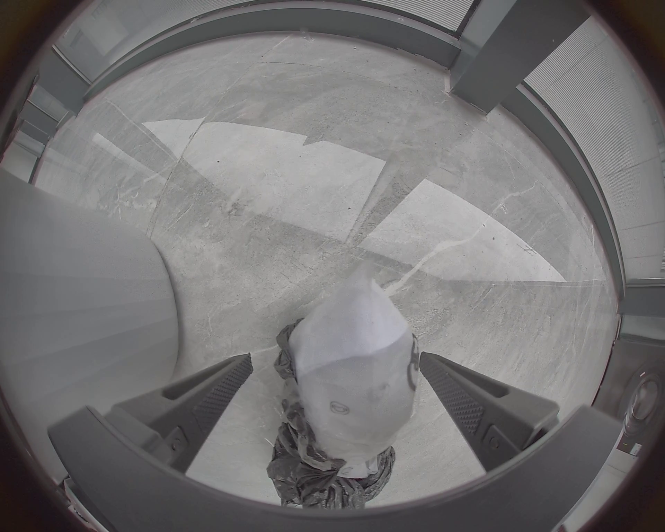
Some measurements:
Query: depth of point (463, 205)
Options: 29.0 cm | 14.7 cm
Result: 14.7 cm
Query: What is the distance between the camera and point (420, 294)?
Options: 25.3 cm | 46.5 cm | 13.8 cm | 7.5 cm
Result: 13.8 cm
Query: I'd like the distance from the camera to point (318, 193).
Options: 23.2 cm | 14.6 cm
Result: 14.6 cm
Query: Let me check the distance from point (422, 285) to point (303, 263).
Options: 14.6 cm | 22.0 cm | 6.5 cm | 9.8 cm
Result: 9.8 cm
